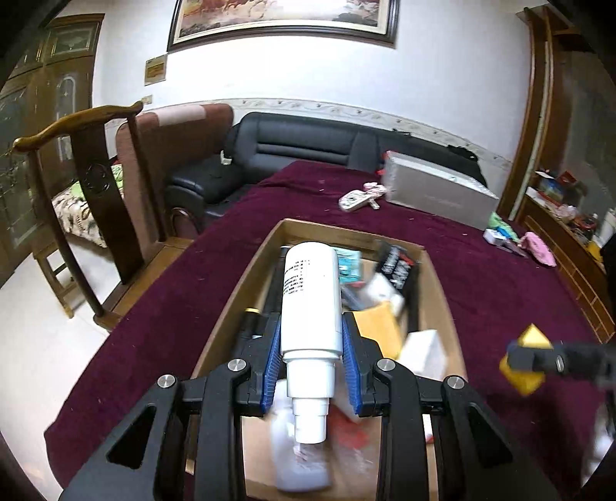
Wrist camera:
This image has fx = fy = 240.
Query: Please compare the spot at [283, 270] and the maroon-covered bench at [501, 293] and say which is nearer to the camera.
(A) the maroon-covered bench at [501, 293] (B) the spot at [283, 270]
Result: B
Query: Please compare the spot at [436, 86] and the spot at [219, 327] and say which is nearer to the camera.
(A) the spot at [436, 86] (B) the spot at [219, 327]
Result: B
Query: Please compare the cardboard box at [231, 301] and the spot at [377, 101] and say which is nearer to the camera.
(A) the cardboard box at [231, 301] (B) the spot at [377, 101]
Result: A
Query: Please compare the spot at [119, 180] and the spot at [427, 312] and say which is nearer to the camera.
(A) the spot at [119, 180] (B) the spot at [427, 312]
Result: B
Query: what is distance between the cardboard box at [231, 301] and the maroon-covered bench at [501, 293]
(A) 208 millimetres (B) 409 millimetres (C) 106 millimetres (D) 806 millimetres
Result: B
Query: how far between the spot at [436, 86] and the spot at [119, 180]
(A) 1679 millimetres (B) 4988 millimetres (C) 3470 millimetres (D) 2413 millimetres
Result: D
